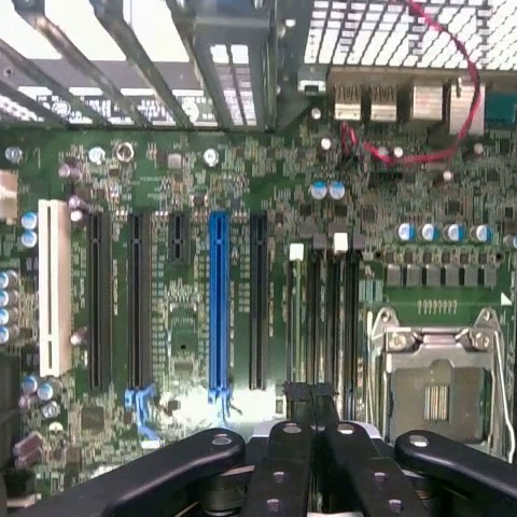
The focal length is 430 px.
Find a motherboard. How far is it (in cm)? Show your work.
Position in the image: (200, 271)
Edge pixels: (2, 314), (516, 273)
Apparent span = sqrt((516 - 2)**2 + (314 - 273)**2) = 516 px
Actual span ~ 27.0 cm
Depth = focal length * actual span / apparent span = 430 * 27.0 / 516 = 22.5 cm
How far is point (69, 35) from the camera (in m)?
0.124
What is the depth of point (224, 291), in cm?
21.4
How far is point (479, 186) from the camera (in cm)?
23.0
